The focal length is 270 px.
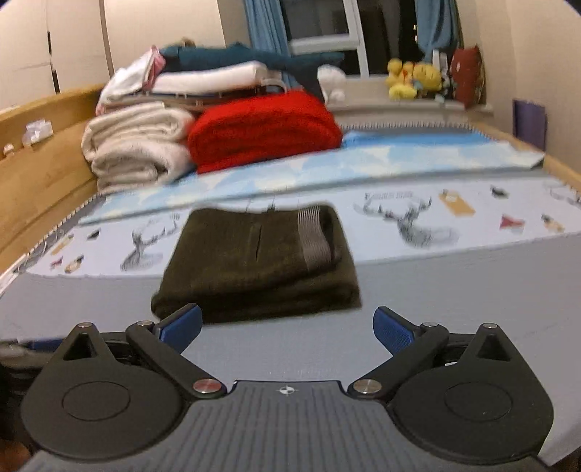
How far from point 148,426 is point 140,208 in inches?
36.89

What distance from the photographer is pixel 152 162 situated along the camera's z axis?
975 millimetres

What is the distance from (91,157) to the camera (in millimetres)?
1019

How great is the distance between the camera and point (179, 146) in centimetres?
98.2

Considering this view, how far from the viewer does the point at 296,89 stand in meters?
1.017

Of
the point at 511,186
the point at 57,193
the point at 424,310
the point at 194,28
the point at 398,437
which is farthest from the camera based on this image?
the point at 194,28

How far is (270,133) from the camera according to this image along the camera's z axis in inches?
35.63

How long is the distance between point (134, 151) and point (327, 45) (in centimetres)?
171.4

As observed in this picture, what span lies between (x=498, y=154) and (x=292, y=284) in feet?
3.159

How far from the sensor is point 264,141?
0.929m

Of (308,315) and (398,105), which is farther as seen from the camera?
(398,105)

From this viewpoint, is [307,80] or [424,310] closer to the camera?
[424,310]

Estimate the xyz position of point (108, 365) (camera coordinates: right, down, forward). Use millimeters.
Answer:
(-48, 32, 56)

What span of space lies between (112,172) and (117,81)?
1.454ft

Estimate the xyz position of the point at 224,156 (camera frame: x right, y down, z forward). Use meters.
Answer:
(-0.246, -0.329, 0.977)

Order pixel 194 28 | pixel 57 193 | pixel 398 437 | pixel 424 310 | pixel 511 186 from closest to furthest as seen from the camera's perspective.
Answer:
1. pixel 398 437
2. pixel 424 310
3. pixel 511 186
4. pixel 57 193
5. pixel 194 28

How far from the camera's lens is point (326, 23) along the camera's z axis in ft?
5.418

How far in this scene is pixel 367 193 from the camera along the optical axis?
2.144ft

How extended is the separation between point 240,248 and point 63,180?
1104 mm

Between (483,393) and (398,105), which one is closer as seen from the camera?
(483,393)

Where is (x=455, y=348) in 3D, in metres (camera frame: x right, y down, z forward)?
(0.055, 0.035, 0.074)

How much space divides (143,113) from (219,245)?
0.891 metres

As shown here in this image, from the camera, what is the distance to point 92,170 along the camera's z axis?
42.18 inches
